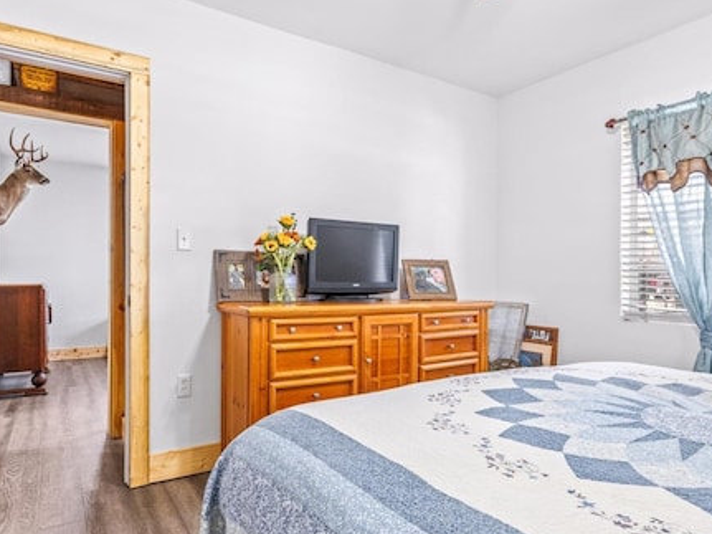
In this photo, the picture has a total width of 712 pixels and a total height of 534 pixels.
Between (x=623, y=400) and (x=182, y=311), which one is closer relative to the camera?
(x=623, y=400)

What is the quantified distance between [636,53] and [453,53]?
110 cm

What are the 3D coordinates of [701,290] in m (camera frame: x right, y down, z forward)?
(1.83, 0.13, 2.69)

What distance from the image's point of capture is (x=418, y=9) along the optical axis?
2692 millimetres

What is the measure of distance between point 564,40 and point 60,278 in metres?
6.05

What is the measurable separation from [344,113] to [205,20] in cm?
98

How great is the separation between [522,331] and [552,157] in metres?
1.28

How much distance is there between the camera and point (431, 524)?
0.71m

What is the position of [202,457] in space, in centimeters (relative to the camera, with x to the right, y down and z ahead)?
(-85, 105, 258)

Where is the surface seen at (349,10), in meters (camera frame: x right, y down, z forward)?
(-0.04, -1.41, 2.71)

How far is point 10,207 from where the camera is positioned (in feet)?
15.0

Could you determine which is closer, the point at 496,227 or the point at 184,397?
the point at 184,397

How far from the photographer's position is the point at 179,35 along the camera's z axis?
257 centimetres

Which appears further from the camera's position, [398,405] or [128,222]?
[128,222]

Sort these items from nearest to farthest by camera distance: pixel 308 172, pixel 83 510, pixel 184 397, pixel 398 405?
pixel 398 405
pixel 83 510
pixel 184 397
pixel 308 172

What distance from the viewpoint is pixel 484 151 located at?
3.94 m

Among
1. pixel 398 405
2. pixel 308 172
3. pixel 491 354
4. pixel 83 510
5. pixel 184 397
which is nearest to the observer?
pixel 398 405

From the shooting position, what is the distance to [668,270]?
9.46 feet

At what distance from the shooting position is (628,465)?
95cm

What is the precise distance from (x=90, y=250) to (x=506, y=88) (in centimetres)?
537

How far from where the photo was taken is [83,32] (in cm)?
231

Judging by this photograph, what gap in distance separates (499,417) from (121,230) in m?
2.88

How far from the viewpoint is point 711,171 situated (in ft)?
8.79
